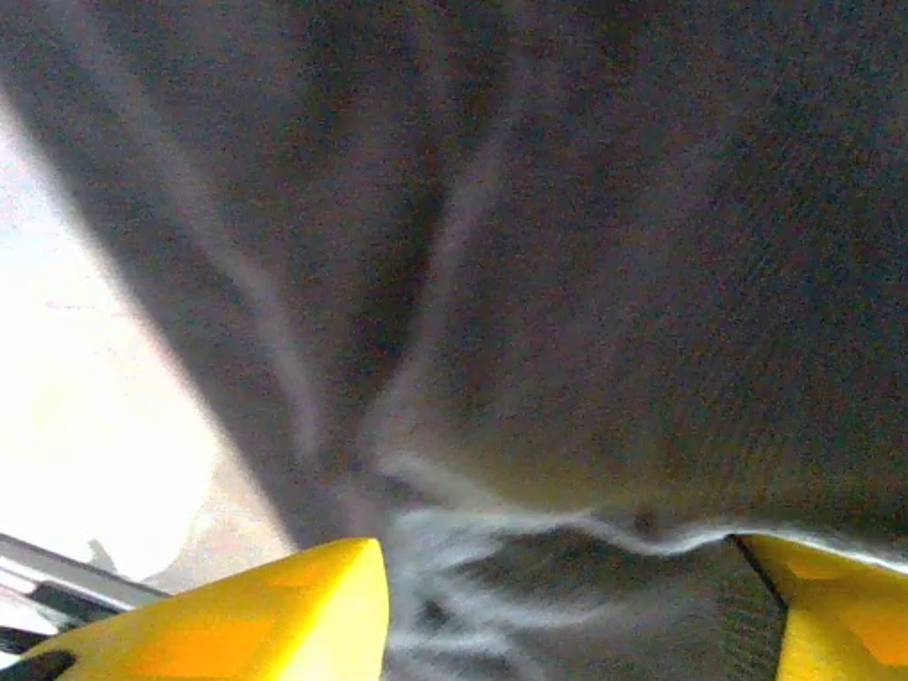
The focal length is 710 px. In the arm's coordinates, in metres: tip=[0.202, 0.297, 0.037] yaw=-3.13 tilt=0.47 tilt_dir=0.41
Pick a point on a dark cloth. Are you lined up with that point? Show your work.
Dark cloth: pixel (692, 198)
Where the gripper would land: (611, 454)
Gap right in the picture ≈ 0.006 m
Gap up in the picture ≈ 0.042 m
Picture right, in the arm's axes = (cos(yaw), sin(yaw)) = (cos(-3.13), sin(-3.13)) = (-1.000, -0.012)
Picture up, in the arm's axes = (-sin(yaw), cos(yaw)) = (0.012, -1.000)
Move = gap right × picture right + gap up × picture up = 0.006 × (-1.000, -0.012) + 0.042 × (0.012, -1.000) = (-0.005, -0.042) m
Goal = tip + move = (0.202, 0.297) + (-0.005, -0.042) = (0.197, 0.255) m
Distance to move = √((-0.005)² + (-0.042)²) = 0.042 m
Lined up (within 0.02 m)? 0.042 ≥ 0.02, so no
